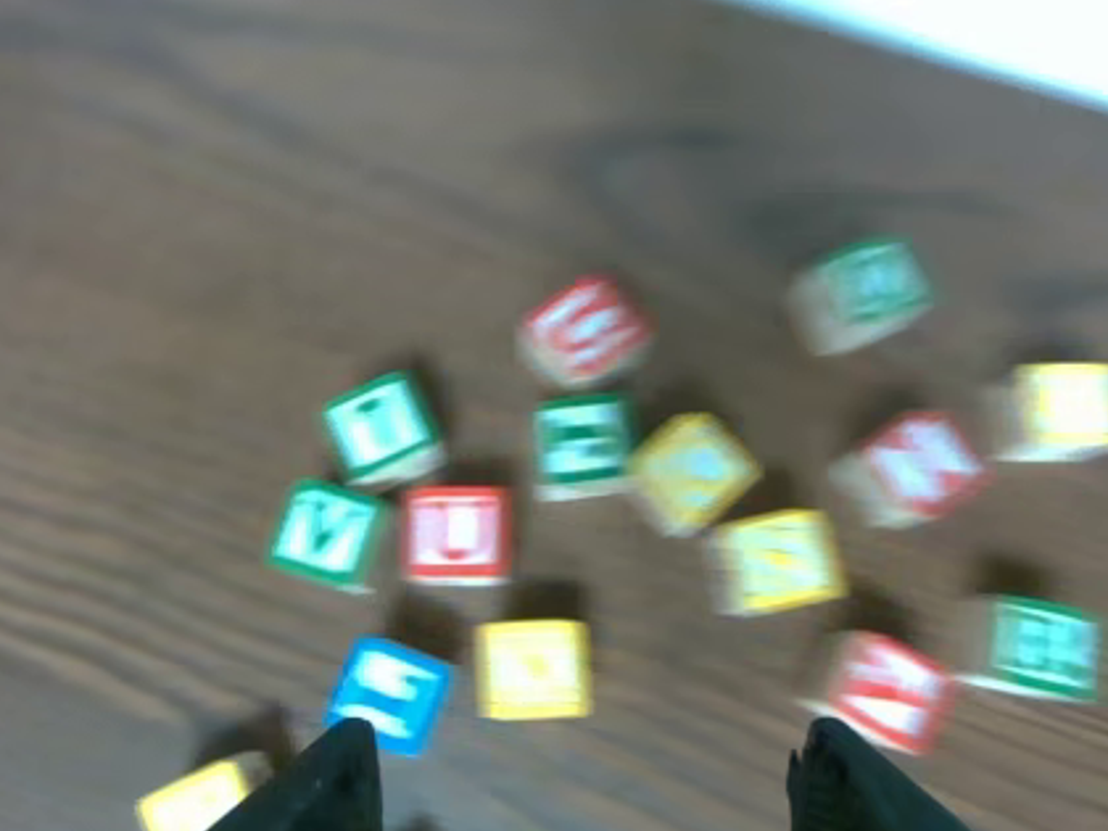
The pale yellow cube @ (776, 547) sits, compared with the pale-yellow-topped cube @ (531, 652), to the right in the photo.
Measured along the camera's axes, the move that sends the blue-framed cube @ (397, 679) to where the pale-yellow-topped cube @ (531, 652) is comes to 0.042 m right, 0.008 m up and 0.003 m forward.
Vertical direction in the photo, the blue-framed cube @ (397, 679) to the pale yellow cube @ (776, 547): up.
